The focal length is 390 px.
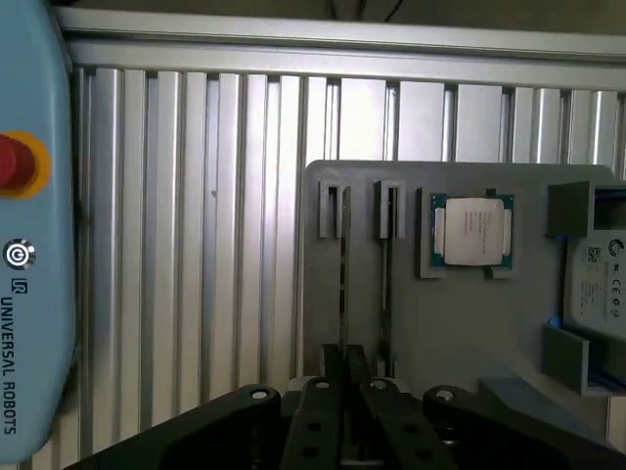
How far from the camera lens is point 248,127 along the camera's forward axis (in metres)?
0.256

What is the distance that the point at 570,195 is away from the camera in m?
0.234

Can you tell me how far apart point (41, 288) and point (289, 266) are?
0.144 m

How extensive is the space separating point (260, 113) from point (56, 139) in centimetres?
12.0

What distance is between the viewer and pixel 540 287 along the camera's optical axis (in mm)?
258

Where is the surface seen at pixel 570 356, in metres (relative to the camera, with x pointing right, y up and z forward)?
(0.157, -0.071, 0.232)

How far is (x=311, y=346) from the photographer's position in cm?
25.5

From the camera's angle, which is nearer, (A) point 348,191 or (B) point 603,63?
(A) point 348,191

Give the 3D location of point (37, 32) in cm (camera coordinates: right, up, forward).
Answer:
(-15.1, 11.4, 21.0)

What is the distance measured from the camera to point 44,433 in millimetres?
224

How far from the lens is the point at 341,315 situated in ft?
0.832

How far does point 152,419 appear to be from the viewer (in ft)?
0.851

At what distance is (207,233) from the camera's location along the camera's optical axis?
25.9cm

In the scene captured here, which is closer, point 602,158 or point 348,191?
point 348,191

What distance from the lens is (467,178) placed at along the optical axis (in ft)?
0.830

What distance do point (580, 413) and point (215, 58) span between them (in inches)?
13.66

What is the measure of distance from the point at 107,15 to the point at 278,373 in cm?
26.1

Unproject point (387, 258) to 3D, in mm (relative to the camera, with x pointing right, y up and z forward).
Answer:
(49, -12, 248)

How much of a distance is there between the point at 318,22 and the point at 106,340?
25.5cm

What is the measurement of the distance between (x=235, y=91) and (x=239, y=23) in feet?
0.142
